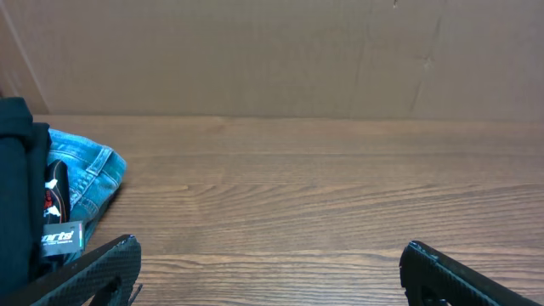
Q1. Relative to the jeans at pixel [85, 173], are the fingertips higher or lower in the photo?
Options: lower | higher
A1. lower

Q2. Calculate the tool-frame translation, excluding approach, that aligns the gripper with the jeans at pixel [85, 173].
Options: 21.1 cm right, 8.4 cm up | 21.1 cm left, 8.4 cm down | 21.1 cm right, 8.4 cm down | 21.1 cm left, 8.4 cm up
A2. 21.1 cm left, 8.4 cm down

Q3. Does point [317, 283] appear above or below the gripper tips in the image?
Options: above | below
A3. below

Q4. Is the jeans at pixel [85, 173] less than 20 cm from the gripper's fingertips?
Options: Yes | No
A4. No

